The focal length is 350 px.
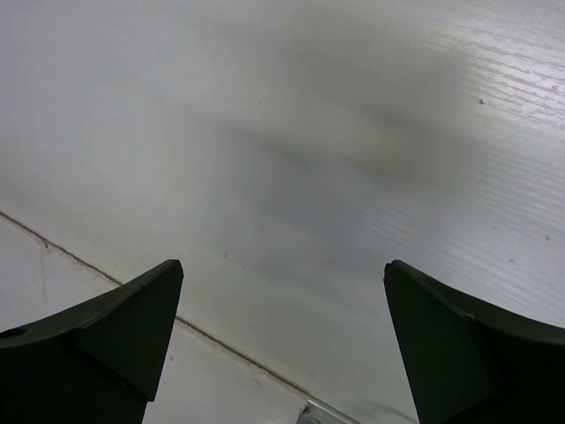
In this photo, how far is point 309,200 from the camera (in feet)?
0.712

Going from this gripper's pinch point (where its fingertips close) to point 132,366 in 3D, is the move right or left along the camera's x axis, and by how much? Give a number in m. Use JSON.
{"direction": "left", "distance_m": 0.042}

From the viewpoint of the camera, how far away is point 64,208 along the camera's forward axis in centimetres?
30.7

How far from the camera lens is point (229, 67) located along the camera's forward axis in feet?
0.682

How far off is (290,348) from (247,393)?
0.211 feet

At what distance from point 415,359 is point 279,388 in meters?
0.184

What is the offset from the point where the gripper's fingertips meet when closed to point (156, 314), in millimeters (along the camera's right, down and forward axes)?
(-42, 12, -31)

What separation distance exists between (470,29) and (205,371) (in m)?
0.303

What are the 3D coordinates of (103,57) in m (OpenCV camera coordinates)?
(-0.129, -0.110, 0.239)

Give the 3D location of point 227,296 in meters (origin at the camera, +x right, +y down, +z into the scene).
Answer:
(-0.048, 0.062, 0.268)

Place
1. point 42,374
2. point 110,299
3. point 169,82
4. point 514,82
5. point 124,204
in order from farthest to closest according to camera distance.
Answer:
point 124,204, point 169,82, point 514,82, point 110,299, point 42,374

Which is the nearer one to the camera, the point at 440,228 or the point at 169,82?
the point at 440,228

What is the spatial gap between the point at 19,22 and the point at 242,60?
0.188m

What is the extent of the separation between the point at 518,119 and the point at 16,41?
0.345 metres

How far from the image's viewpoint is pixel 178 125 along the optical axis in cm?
23.4

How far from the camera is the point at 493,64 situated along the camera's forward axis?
160 millimetres

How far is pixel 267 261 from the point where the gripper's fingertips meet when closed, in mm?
96

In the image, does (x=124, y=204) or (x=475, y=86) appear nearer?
(x=475, y=86)

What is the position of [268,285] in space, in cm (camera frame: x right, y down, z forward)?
(-1.4, 5.0, 25.0)

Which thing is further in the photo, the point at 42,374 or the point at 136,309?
the point at 136,309

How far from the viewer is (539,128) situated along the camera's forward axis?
0.161 metres

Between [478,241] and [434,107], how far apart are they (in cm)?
7.6

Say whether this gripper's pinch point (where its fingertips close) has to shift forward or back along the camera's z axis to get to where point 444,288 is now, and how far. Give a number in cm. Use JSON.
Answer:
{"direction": "back", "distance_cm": 4.1}

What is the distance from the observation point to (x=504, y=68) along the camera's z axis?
159 millimetres

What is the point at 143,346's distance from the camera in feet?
0.350

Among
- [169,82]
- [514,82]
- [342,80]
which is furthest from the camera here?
[169,82]

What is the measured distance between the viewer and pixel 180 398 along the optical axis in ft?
1.061
